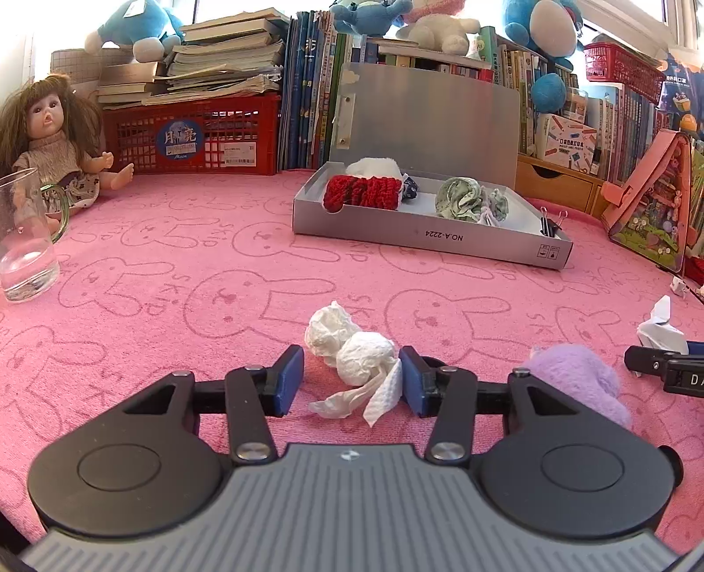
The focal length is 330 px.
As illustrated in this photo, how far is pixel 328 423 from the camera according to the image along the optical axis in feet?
0.465

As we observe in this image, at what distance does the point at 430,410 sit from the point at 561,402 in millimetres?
42

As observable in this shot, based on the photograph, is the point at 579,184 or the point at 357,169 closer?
the point at 357,169

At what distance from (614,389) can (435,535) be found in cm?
16.4

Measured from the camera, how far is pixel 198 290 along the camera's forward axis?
0.726 ft

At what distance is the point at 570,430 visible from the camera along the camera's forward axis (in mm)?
57

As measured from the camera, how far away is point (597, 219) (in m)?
0.526

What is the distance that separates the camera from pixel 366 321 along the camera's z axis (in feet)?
0.697

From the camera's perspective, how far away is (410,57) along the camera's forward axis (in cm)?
47.1

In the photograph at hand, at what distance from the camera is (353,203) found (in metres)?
0.346

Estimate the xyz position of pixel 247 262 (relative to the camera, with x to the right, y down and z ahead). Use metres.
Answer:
(-0.086, -0.012, 0.262)

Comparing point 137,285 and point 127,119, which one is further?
point 127,119

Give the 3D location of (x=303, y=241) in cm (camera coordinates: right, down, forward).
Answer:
(-4.5, -3.3, 30.5)

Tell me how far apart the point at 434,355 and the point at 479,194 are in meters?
0.240

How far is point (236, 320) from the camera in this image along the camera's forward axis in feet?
0.653

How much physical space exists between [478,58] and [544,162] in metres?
0.245

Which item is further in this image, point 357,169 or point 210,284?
point 357,169

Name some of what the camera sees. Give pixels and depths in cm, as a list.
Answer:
- crumpled white tissue (352, 352): 14.6 cm
- open grey box (431, 238): 30.5 cm
- bench (176, 273): 23.7 cm
